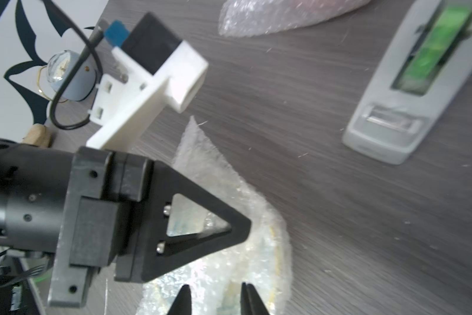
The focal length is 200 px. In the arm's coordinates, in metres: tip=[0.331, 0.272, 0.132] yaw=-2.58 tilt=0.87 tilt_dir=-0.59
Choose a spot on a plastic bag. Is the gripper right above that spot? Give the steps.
Plastic bag: at (257, 262)
Spot straight below the gripper: (276, 269)
Error right in the image ~ -0.004 m
Error up in the image ~ 0.008 m
Image right, in the arm's axes = (cos(yaw), sin(yaw)) = (cos(-2.58), sin(-2.58)) = (-0.846, -0.533)
Image up, in the arm's axes = (-sin(yaw), cos(yaw)) = (0.533, -0.846)
Move = error right * image right + error up * image up = -0.004 * (-0.846, -0.533) + 0.008 * (0.533, -0.846) = (0.008, -0.005) m
Goal = tip + move = (0.331, 0.272) + (0.008, -0.005) = (0.339, 0.267) m
Length of the move = sqrt(0.008**2 + (-0.005)**2) = 0.009 m
Lined up (within 0.02 m)? 0.009 < 0.02, so yes
